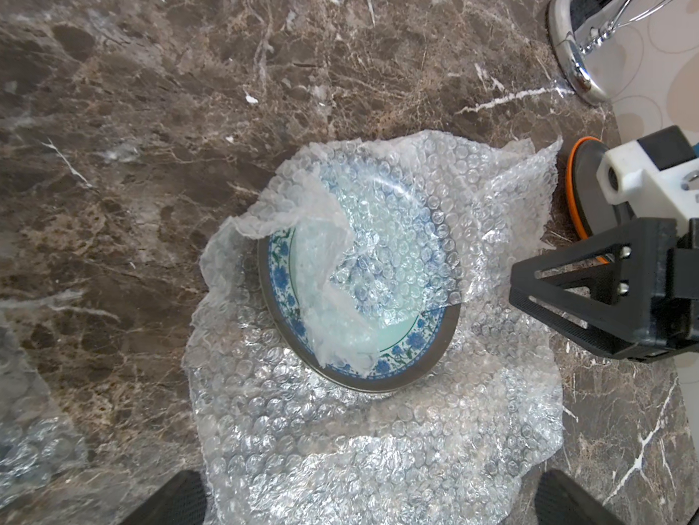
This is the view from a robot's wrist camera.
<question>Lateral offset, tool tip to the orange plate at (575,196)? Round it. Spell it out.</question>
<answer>Right: twenty-two centimetres</answer>
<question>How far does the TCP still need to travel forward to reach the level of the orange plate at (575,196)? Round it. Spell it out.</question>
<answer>Thirty centimetres</answer>
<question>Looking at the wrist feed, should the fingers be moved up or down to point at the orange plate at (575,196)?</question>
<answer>Up</answer>
